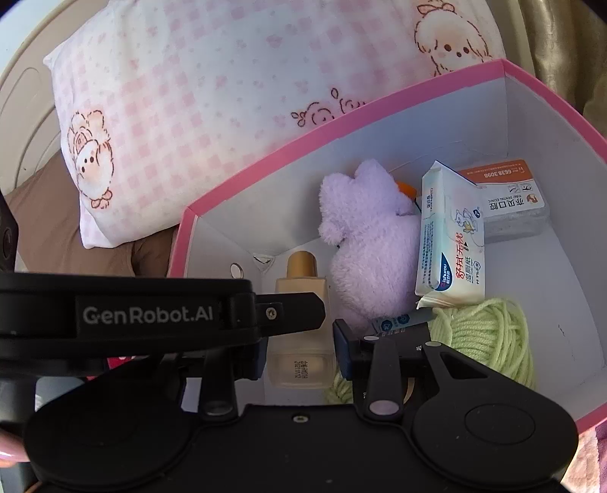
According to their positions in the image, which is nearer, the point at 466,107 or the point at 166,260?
the point at 466,107

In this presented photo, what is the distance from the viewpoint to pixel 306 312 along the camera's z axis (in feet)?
0.376

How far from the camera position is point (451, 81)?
13.9 cm

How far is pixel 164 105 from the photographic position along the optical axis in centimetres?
26.7

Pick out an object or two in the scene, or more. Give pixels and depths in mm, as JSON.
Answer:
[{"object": "purple plush toy", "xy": [370, 247], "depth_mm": 165}, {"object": "bottle", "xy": [301, 351], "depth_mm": 128}, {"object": "green yarn", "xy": [489, 338], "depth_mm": 102}]

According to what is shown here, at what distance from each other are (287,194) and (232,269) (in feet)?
0.288

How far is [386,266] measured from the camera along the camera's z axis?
0.160 meters

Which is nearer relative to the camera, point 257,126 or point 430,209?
point 430,209

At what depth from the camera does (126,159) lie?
282mm

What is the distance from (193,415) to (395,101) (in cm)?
19.5

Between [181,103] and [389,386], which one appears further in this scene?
[181,103]

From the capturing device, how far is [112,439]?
4.0cm

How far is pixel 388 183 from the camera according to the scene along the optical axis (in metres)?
0.171

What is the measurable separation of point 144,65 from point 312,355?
14.15 inches

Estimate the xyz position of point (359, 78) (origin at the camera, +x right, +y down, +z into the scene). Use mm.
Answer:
(58, -181, 230)

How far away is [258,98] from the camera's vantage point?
26.3 cm

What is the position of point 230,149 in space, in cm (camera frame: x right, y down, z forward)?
(-7.8, -12.6, 29.0)

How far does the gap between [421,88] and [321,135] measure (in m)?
0.078
